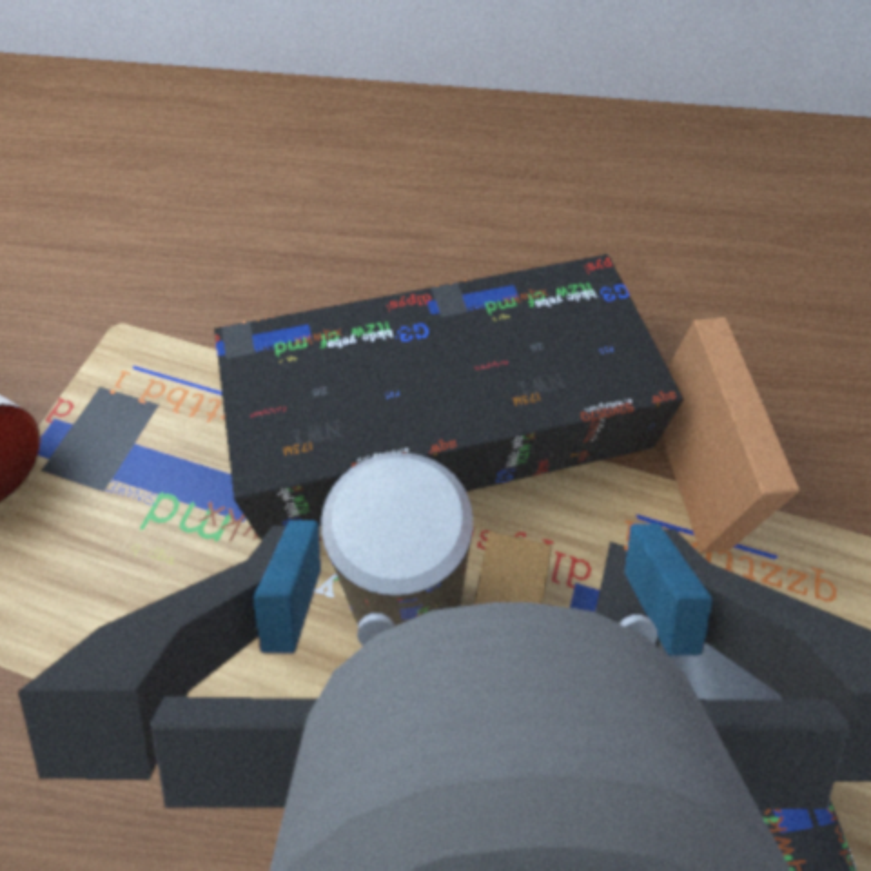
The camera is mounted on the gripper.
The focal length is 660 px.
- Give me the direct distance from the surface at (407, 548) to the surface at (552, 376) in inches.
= 6
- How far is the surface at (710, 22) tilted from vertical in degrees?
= 0
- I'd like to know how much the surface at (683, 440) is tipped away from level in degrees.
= 90
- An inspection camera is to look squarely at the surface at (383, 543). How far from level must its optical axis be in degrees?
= 90
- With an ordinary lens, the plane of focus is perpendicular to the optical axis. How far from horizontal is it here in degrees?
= 29
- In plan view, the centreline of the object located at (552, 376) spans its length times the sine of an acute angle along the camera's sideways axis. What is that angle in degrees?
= 75
